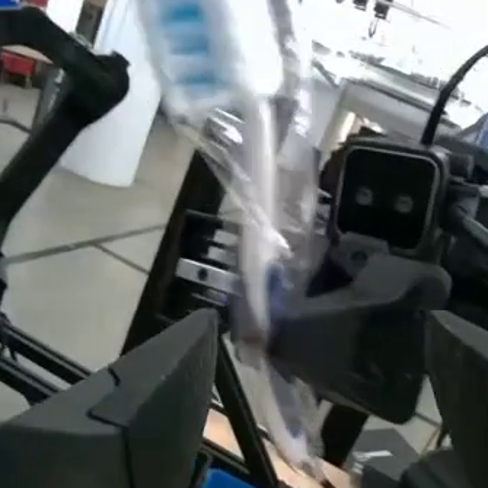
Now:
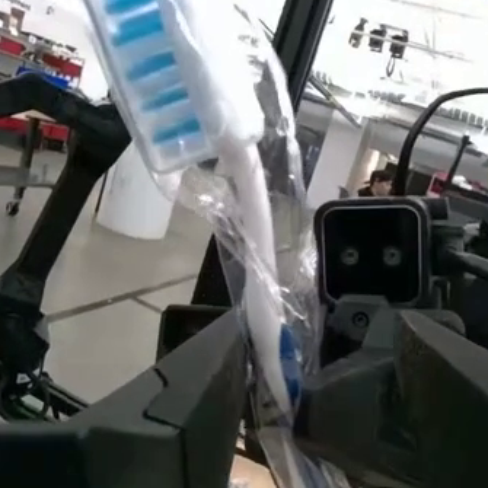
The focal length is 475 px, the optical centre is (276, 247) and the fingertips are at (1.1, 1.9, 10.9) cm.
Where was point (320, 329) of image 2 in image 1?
[314, 263]
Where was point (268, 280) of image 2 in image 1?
[264, 223]
